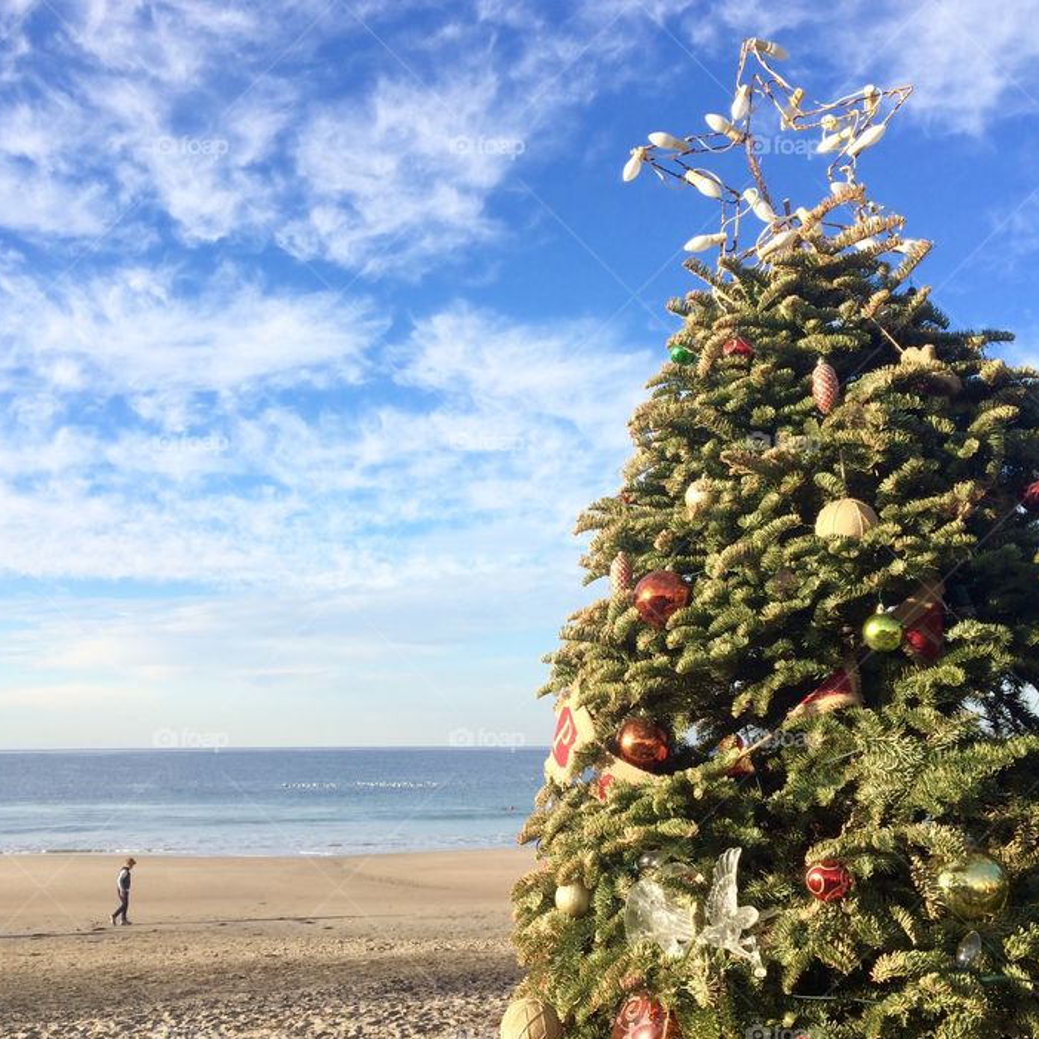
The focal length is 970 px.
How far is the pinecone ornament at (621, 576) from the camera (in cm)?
501.6
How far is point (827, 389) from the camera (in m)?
5.004
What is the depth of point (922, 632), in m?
4.324
